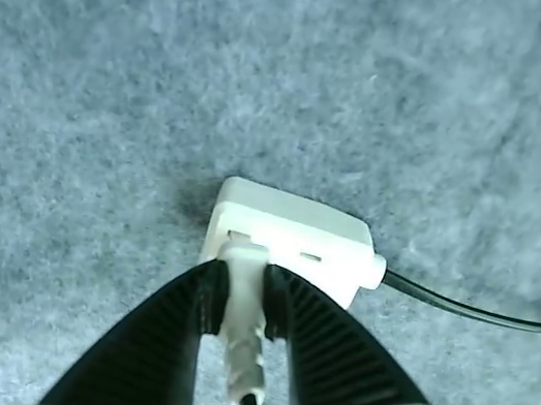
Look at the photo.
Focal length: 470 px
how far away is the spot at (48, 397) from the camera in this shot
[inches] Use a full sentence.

Seen from the camera, the spot at (48, 397) lies at a depth of 3.1 inches.

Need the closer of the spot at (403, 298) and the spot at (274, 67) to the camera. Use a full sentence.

Comparing the spot at (403, 298) with the spot at (274, 67), the nearer to the camera is the spot at (274, 67).

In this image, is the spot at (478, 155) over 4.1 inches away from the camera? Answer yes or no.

yes

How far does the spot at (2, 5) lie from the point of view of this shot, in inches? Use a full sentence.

Seen from the camera, the spot at (2, 5) lies at a depth of 4.9 inches.

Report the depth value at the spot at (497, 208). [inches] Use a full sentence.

In camera coordinates, the spot at (497, 208) has a depth of 5.9 inches.

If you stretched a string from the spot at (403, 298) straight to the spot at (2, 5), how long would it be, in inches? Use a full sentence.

The distance from the spot at (403, 298) to the spot at (2, 5) is 6.0 inches.

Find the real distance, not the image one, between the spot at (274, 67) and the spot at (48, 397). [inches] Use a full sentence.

The direct distance between the spot at (274, 67) and the spot at (48, 397) works out to 3.8 inches.

